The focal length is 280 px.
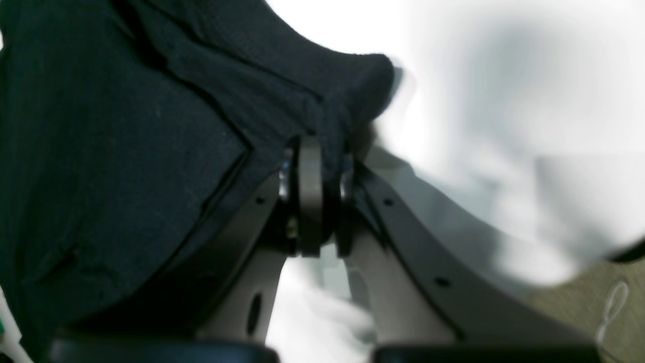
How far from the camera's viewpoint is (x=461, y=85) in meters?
0.096

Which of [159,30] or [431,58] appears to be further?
[159,30]

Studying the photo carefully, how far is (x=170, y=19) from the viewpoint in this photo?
14.4cm

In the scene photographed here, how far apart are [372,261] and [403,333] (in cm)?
2.0

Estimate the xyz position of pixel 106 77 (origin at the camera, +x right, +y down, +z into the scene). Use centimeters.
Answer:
(-13.3, -6.4, 16.8)

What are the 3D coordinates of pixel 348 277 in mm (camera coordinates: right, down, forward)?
(12, 45, 131)

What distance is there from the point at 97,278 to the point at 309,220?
0.178m

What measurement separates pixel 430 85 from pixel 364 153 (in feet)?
0.115

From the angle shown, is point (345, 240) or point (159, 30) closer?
point (345, 240)

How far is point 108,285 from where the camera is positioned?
18.1 cm

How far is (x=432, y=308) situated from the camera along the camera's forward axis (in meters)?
0.051

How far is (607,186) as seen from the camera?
8.5cm

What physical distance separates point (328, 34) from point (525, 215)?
10.1cm

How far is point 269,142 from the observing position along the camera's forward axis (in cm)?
13.0

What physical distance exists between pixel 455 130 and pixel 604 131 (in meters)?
0.042

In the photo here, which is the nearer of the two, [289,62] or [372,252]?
[372,252]

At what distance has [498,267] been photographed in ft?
0.335

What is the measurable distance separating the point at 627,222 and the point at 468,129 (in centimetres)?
5.4

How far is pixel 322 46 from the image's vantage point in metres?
0.115

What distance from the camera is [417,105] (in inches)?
4.08

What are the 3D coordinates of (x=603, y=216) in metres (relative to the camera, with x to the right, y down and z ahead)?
(0.089, 0.011, 0.086)
